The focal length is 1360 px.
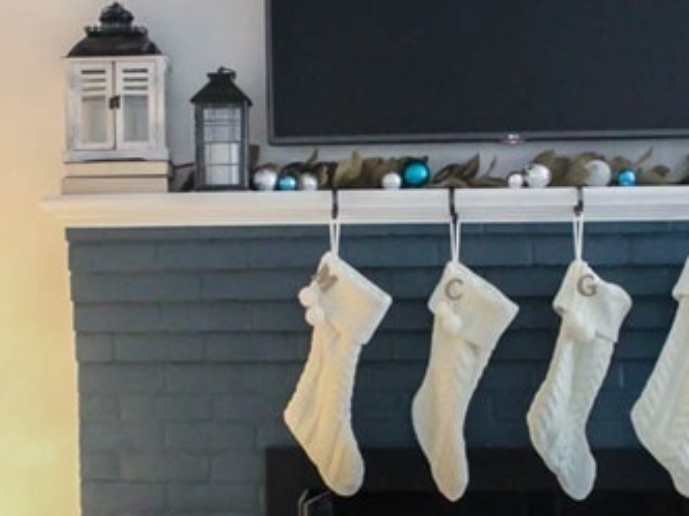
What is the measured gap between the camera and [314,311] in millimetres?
2787

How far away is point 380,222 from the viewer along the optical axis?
2882 mm

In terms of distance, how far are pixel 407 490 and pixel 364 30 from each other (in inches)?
39.0

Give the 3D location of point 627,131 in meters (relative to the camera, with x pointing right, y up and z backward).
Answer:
(0.60, 0.27, -2.98)

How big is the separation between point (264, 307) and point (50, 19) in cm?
83

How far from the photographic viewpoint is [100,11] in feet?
10.0

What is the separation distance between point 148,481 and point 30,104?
90 centimetres

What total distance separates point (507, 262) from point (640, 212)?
29 cm

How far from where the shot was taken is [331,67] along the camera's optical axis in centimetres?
296

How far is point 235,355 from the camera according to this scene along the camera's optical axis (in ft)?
9.54

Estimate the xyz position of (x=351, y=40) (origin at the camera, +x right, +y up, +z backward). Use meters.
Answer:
(0.01, 0.47, -2.96)

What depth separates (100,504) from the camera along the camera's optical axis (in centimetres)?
289

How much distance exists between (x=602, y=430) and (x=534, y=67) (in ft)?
2.59

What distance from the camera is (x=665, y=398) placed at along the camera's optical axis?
9.26 feet

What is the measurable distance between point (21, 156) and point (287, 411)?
857mm

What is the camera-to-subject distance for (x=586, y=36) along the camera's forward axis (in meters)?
2.99

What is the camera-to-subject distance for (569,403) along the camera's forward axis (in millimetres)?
2814

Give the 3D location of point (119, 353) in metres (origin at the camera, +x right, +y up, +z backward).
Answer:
(-0.48, -0.20, -2.90)
